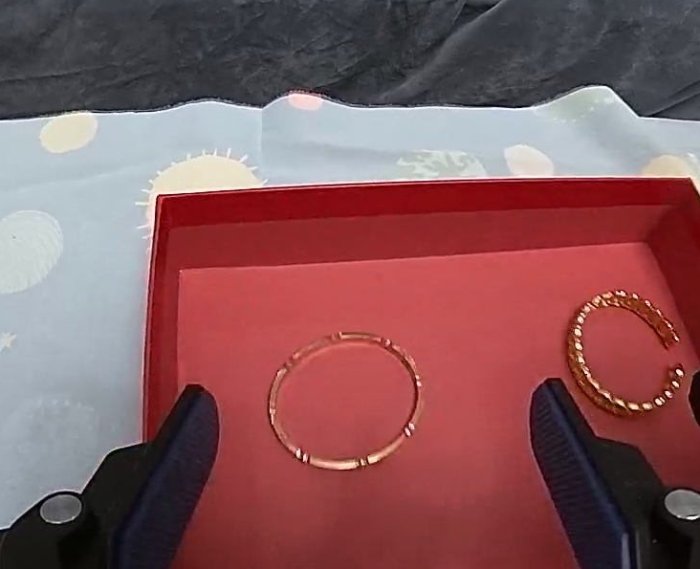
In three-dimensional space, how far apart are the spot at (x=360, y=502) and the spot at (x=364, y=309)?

About 8.2 cm

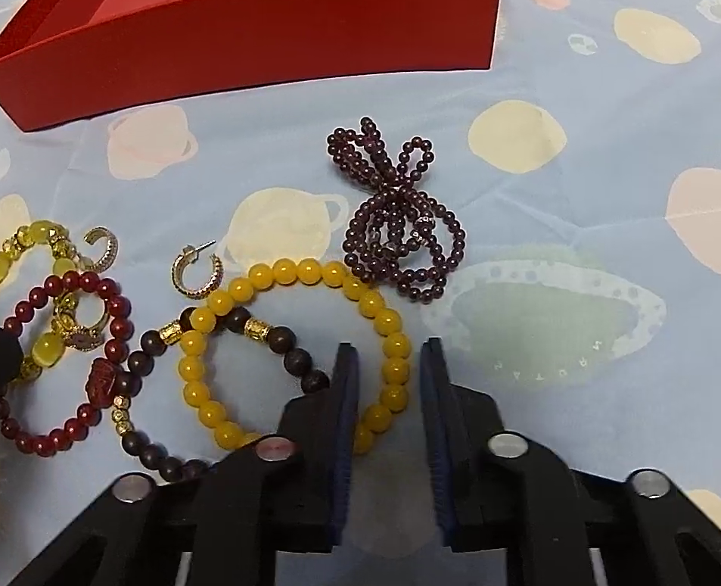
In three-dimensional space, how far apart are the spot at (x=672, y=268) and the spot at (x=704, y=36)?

About 14.4 cm

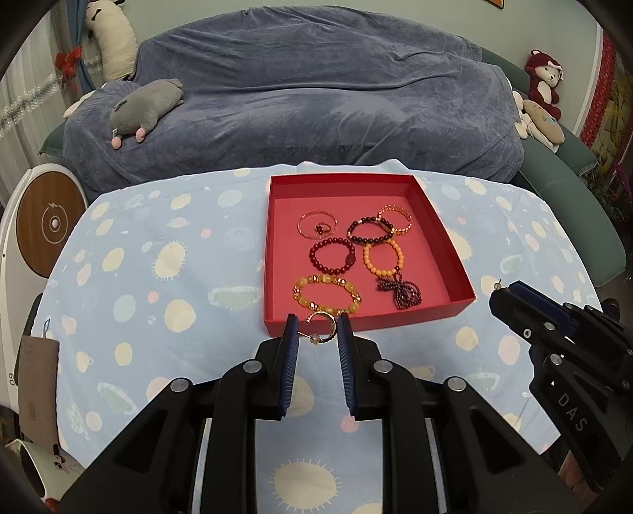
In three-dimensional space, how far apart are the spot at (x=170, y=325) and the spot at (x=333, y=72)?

About 120.4 cm

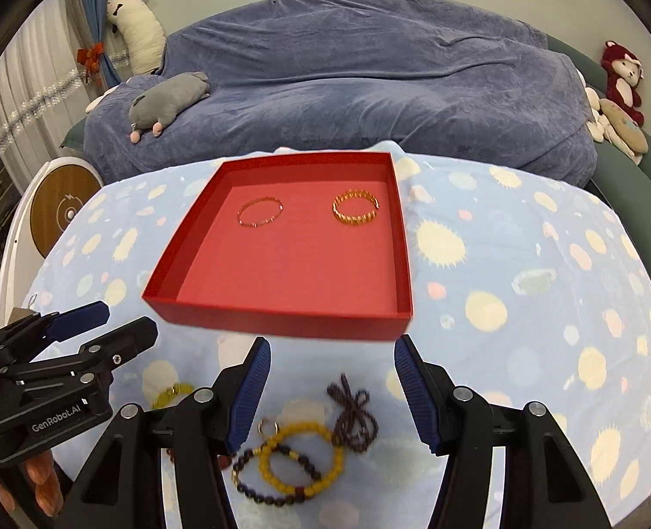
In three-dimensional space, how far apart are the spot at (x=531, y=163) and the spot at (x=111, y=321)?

About 116.6 cm

